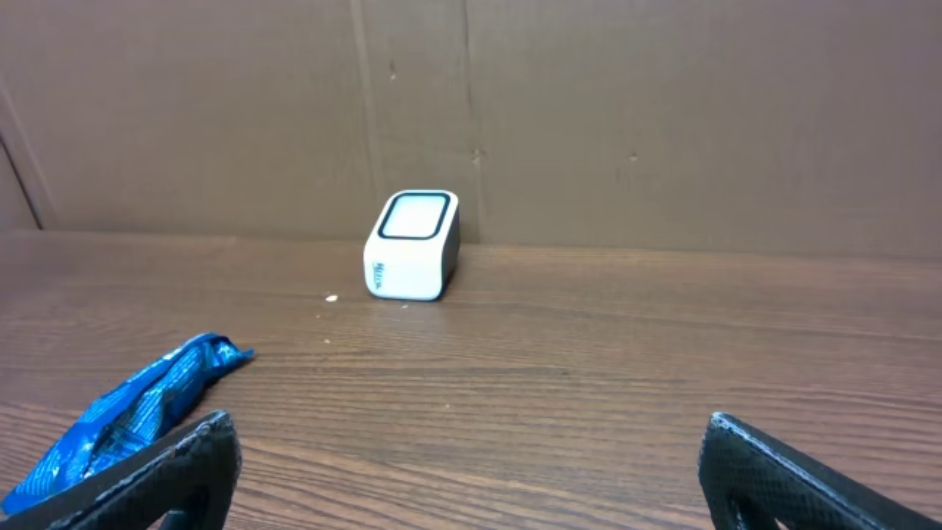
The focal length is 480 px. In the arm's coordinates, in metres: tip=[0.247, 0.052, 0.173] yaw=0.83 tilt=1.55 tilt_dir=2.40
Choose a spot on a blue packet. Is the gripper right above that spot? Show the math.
Blue packet: pixel (139, 411)
Where the gripper would land: below the picture
Error right in the picture ≈ -0.250 m
Error up in the picture ≈ 0.189 m
Picture right, in the arm's axes = (cos(yaw), sin(yaw)) = (cos(0.83), sin(0.83)) = (0.675, 0.738)
Picture up, in the arm's axes = (-sin(yaw), cos(yaw)) = (-0.738, 0.675)
Move = error right × picture right + error up × picture up = -0.250 × (0.675, 0.738) + 0.189 × (-0.738, 0.675) = (-0.308, -0.057) m
Target = tip + move = (0.247, 0.052) + (-0.308, -0.057) = (-0.061, -0.005) m
Length of the move = √((-0.308)² + (-0.057)²) = 0.313 m
Lined up (within 0.02 m)? 0.313 ≥ 0.02, so no
